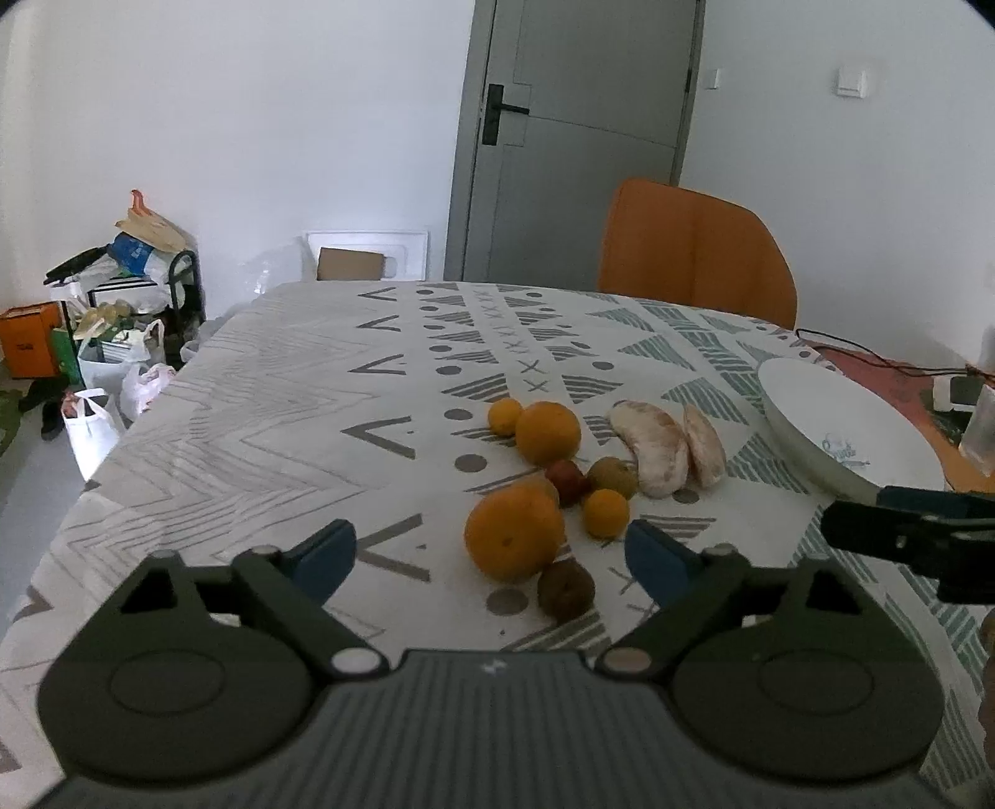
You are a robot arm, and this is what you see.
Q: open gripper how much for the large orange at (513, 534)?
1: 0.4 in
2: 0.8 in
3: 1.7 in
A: 3: 1.7 in
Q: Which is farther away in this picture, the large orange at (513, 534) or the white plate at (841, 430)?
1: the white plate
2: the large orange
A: 1: the white plate
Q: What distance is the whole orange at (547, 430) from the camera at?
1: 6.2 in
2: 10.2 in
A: 2: 10.2 in
